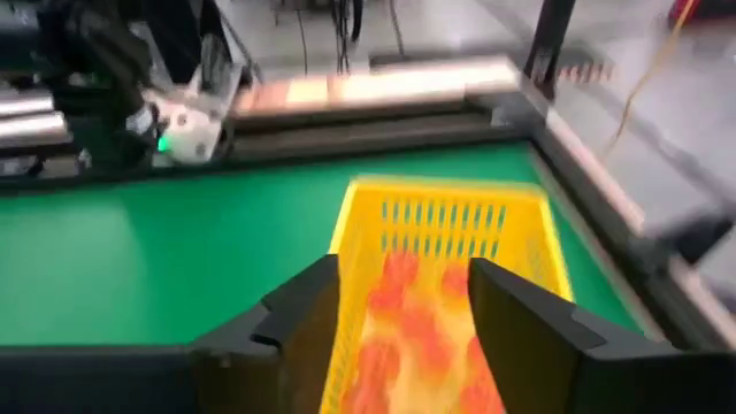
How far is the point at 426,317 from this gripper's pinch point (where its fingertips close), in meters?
0.146

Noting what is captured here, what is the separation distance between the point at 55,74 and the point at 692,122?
2.587 meters

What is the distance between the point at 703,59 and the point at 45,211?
3505 mm

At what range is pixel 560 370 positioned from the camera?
0.063 meters

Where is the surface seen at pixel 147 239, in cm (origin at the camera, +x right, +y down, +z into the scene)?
(-18.7, 2.6, 30.8)

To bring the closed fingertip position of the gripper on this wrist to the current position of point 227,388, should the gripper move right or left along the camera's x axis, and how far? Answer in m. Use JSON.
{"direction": "left", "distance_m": 0.027}

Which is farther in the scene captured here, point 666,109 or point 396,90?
point 666,109

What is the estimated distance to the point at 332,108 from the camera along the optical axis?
415 millimetres

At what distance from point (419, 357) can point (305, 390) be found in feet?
0.552

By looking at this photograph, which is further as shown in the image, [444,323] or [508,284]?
[444,323]

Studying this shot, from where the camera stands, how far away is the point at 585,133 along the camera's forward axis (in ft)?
6.081

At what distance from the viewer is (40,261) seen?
292 mm

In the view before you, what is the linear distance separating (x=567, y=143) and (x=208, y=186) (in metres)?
0.349

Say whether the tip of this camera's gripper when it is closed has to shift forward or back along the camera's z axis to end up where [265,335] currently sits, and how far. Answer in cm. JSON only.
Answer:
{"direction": "back", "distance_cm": 4.8}

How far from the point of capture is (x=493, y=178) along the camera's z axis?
0.355 meters

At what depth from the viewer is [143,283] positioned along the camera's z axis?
0.903ft

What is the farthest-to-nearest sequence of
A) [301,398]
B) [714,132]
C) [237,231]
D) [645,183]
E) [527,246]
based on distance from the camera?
[714,132] → [645,183] → [237,231] → [527,246] → [301,398]

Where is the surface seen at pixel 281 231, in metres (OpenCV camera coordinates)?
(-0.075, 0.019, 0.311)

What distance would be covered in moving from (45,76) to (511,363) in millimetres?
346

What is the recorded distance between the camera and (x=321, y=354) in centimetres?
8.3

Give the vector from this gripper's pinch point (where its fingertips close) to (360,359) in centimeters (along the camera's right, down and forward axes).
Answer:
(-1.7, 7.3, 11.4)

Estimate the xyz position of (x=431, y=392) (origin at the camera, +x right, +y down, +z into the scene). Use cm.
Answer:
(3.5, 10.5, 21.0)

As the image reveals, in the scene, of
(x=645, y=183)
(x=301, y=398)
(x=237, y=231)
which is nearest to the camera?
(x=301, y=398)

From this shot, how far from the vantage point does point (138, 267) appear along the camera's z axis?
28.7 centimetres

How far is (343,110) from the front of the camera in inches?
16.29

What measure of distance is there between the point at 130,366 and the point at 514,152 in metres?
0.398

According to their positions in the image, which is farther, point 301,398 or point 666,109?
point 666,109
